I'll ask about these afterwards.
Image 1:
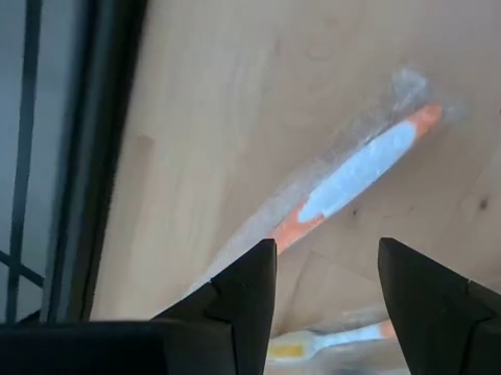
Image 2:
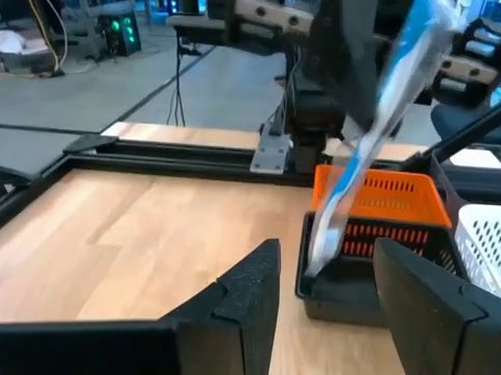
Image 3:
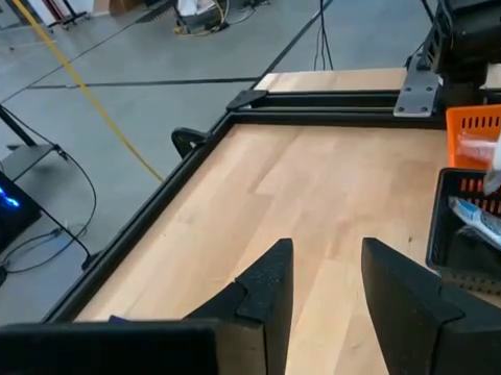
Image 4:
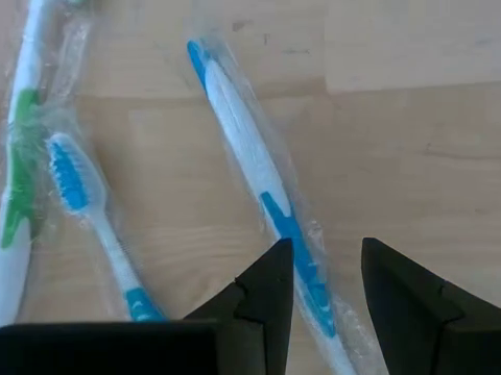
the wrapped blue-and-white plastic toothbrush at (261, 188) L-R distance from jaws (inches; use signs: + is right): -1
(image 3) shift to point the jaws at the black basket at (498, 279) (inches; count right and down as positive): [+6, +4]
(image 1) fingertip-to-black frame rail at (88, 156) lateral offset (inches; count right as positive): -4
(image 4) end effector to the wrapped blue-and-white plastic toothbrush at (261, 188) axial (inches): 1
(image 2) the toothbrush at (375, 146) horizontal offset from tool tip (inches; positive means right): +1
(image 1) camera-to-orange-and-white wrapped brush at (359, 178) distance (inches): 5
